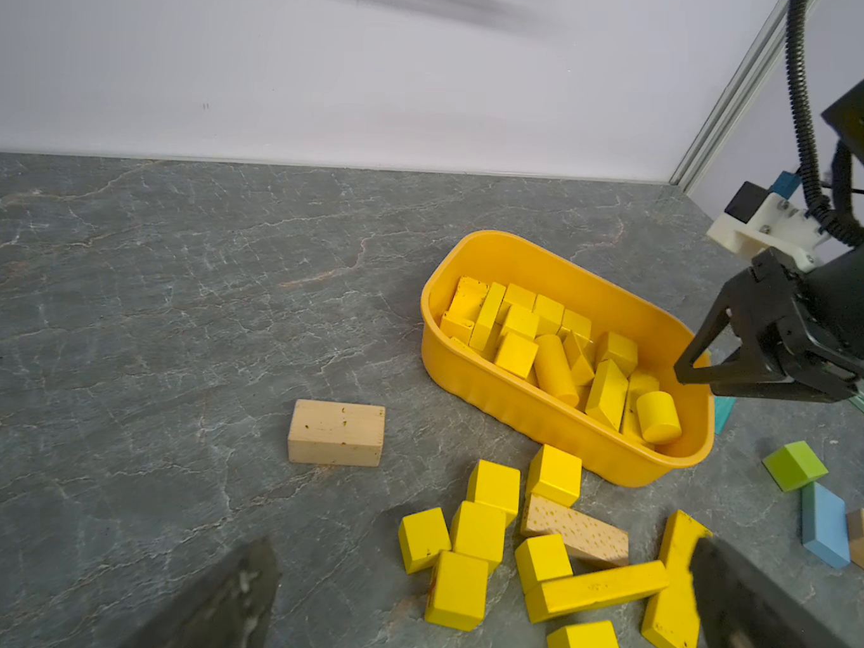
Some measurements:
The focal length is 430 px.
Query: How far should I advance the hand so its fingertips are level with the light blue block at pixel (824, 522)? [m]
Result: 0.185
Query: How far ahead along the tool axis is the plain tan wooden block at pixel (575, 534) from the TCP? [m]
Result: 0.139
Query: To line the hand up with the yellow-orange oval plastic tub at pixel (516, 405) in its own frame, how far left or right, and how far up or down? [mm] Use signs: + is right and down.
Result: 34, 107
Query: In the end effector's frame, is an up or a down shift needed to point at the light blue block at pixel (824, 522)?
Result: down
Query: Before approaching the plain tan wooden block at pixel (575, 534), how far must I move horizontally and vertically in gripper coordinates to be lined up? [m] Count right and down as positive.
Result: 0.071, 0.164
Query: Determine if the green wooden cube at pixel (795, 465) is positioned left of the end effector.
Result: no
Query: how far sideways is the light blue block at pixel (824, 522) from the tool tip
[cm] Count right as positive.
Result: 29.4
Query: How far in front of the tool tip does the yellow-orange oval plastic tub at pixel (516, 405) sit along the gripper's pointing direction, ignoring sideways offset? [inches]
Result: 7.8
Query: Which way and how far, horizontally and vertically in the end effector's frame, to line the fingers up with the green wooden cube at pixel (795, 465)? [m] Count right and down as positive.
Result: 0.285, 0.185
